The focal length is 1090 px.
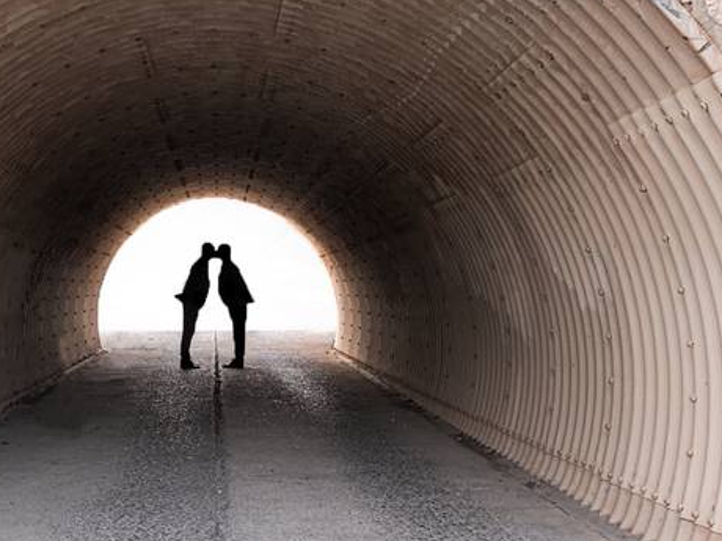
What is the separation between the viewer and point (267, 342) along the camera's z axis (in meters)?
22.3

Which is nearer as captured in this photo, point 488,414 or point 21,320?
point 488,414

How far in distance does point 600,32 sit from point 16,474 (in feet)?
16.9

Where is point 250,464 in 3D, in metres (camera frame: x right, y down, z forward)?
(-0.85, 1.49, 8.38)

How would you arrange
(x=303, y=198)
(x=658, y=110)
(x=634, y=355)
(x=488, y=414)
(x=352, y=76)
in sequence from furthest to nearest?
(x=303, y=198) → (x=488, y=414) → (x=352, y=76) → (x=634, y=355) → (x=658, y=110)

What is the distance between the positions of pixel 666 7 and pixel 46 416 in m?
7.85

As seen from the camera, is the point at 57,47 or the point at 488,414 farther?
the point at 488,414

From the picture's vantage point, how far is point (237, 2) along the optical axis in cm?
700

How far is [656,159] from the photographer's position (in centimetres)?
564

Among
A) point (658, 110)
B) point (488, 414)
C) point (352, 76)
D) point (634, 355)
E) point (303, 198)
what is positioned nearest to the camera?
point (658, 110)

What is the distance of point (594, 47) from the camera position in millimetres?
5570

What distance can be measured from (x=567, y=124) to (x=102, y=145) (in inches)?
223

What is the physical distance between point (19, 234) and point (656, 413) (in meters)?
6.77

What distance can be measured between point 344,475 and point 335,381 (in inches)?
267

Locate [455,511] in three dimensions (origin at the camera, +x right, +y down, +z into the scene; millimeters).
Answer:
(585, 1520, 7042)

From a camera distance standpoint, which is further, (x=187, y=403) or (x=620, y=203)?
(x=187, y=403)

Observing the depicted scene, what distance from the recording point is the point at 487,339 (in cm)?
994

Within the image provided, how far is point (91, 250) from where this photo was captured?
16.0 m

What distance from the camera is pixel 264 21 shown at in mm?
7398

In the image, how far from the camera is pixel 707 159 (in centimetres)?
527

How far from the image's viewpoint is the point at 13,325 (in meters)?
11.9

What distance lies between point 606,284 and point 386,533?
6.60ft

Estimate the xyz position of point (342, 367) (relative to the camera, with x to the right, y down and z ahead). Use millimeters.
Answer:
(-299, 1516, 17169)
